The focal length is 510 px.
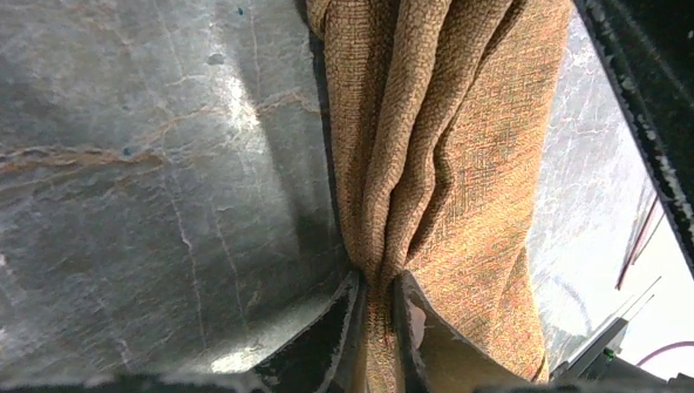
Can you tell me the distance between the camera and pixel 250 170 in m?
0.111

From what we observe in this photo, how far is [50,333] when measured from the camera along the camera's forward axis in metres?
0.091

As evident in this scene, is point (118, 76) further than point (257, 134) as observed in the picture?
No

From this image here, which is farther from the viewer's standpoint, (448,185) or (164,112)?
(448,185)

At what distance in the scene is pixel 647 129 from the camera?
0.204ft

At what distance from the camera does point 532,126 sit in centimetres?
16.5

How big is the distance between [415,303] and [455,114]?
2.08 inches

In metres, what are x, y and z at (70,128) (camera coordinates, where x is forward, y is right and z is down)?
(0.083, -0.043, -0.011)

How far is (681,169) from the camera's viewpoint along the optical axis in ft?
0.202

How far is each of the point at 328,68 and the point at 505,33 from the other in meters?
0.053

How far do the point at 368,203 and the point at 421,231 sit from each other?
2.2cm

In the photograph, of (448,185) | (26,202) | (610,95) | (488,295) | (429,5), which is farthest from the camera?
(610,95)

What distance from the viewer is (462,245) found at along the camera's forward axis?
0.161m

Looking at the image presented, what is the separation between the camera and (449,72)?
0.394 feet

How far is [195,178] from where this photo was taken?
10.2cm

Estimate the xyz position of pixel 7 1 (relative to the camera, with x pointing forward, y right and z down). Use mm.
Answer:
(73, -46, -26)

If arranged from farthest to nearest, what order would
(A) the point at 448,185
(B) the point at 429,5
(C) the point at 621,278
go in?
(C) the point at 621,278
(A) the point at 448,185
(B) the point at 429,5

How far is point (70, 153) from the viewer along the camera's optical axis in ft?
0.277

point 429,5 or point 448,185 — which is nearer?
point 429,5

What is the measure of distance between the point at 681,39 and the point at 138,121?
0.083 m

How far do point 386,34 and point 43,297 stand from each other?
3.30 inches

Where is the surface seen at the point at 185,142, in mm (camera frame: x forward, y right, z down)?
(98, -30, -10)

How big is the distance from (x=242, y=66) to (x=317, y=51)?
0.77 inches
